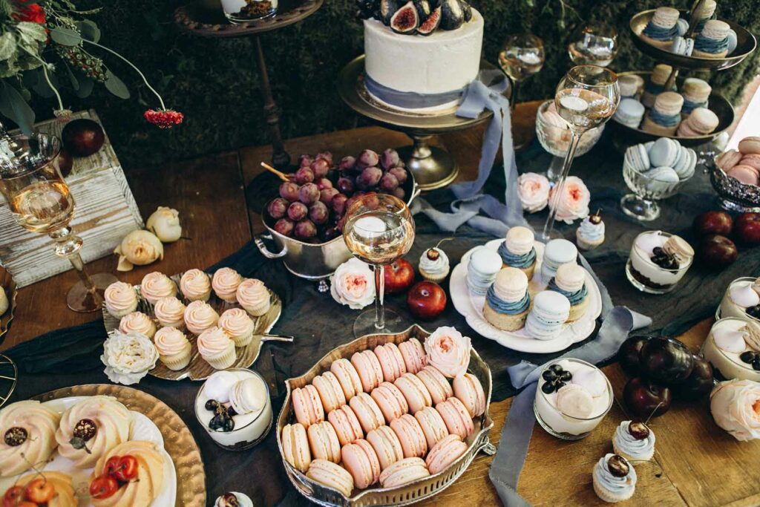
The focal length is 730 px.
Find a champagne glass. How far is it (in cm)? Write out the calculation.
Pixel: (580, 116)
Edge pixels: (544, 239), (596, 65)
Size in the image = sqrt((596 - 544)^2 + (239 - 65)^2) = 182 px
Actual size: about 25.0 cm
Depth = focal length * actual size / size in the image = 730 * 25.0 / 182 = 100.3 cm
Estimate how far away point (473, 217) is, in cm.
117.0
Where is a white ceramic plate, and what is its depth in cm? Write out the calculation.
Pixel: (521, 335)
Edge pixels: (450, 291), (593, 327)
Size in the image = sqrt((593 - 450)^2 + (327 - 291)^2) = 147 px
Actual size: about 20.1 cm
Depth = focal length * actual size / size in the image = 730 * 20.1 / 147 = 99.8 cm
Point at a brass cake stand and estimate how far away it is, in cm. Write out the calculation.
Pixel: (411, 125)
Edge pixels: (340, 77), (458, 167)
Size in the image = sqrt((458 - 340)^2 + (167 - 77)^2) = 148 px
Actual size: about 24.6 cm
Depth = focal length * actual size / size in the image = 730 * 24.6 / 148 = 121.3 cm
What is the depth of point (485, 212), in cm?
119.4
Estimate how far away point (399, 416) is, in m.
0.854
